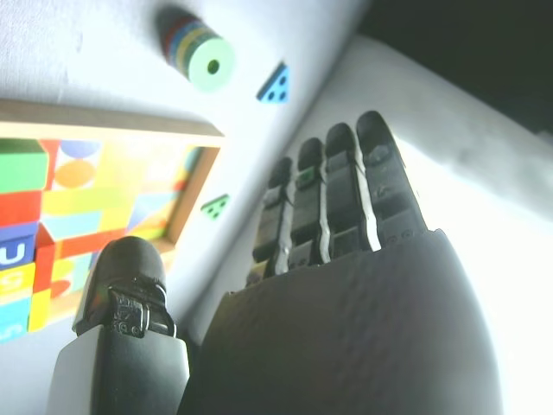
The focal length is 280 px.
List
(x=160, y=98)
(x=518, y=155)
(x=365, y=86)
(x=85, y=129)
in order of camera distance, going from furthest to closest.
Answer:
(x=365, y=86) → (x=518, y=155) → (x=160, y=98) → (x=85, y=129)

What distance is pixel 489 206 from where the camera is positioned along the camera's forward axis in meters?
0.376

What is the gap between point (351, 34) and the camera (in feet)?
1.415

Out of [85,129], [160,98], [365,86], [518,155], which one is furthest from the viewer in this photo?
[365,86]

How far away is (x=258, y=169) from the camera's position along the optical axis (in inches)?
19.52

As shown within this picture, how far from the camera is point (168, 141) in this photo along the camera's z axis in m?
0.258

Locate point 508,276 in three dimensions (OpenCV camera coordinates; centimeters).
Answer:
(28.6, 7.5, 38.0)

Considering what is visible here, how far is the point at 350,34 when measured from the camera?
0.429 meters

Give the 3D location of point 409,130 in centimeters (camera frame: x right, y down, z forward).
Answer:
(16.6, -13.2, 41.6)

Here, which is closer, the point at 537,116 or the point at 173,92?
the point at 173,92

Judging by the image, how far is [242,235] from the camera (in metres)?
0.634

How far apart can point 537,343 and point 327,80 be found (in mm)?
493

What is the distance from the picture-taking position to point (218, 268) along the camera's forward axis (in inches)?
26.98

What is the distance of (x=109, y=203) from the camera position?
0.961ft

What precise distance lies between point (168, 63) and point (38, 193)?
14.3 centimetres

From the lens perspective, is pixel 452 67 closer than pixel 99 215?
No

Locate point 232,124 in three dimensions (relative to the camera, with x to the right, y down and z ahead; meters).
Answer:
(-0.079, -0.122, 0.359)

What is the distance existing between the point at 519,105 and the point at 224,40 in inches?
16.20

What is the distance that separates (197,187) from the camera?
1.176ft

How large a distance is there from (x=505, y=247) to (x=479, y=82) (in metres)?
0.241

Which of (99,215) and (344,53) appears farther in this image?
(344,53)

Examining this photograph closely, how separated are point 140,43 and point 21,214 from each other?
0.158 meters

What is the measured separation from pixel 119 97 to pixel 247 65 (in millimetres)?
139
